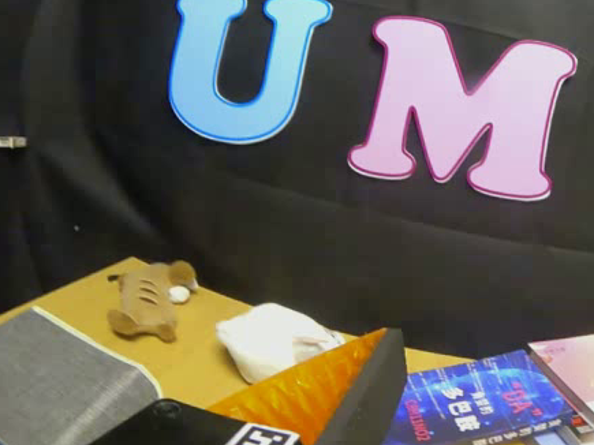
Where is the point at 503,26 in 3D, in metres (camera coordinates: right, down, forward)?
(0.317, -0.374, 0.614)

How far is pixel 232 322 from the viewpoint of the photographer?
25.95 inches

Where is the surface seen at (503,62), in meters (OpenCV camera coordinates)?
(0.324, -0.305, 0.632)

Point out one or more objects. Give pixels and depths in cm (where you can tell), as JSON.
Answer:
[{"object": "grey ribbed mat", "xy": [40, 388]}, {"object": "small brown plush toy", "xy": [149, 299]}, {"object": "white crumpled cloth", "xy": [272, 337], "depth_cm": 62.5}]

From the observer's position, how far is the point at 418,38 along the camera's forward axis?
26.51 inches

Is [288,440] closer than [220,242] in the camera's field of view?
Yes

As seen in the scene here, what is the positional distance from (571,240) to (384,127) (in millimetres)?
408

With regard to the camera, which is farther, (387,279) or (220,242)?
(220,242)

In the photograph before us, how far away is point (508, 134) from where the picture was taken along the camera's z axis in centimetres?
66.5

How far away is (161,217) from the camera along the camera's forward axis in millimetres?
994

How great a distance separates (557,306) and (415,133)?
0.46m

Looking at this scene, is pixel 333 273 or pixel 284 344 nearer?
pixel 284 344

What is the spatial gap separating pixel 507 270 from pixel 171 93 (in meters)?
0.77

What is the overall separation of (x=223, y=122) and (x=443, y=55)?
43.9 centimetres

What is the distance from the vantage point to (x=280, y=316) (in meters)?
0.65

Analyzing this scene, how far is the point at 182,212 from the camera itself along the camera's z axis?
0.96 metres

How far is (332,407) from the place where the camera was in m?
0.11

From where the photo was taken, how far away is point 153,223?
1.02m
